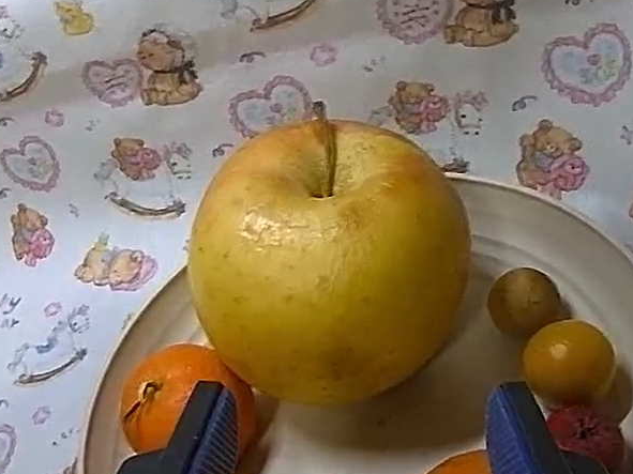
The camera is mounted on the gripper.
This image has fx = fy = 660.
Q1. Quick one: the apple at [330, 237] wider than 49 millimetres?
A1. yes

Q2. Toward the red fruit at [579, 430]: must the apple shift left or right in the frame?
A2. right

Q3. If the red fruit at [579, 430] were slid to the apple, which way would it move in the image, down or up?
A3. up

